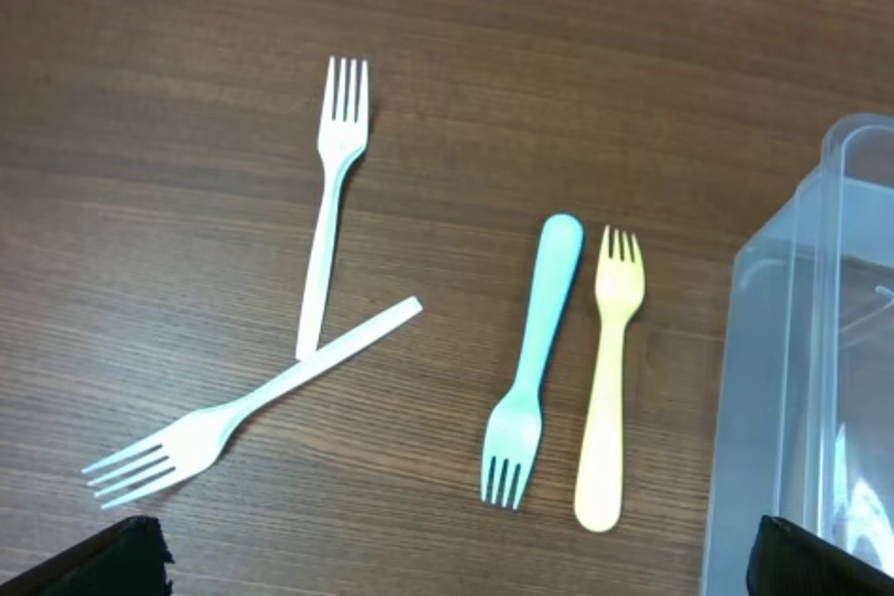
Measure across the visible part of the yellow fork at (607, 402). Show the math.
Real span ≈ 15.8 cm
Edges: (595, 531), (625, 232)
Span in pixels = √((625 − 595)² + (531 − 232)²) = 301 px
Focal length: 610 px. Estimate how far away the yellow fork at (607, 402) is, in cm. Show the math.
Distance = focal length × real span ÷ span in pixels = 610 × 15.8 ÷ 301 = 32.0 cm
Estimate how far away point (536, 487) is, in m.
0.290
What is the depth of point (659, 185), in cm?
35.1
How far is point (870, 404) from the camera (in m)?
0.318
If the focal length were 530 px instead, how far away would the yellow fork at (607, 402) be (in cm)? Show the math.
Distance = focal length × real span ÷ span in pixels = 530 × 15.8 ÷ 301 = 27.8 cm
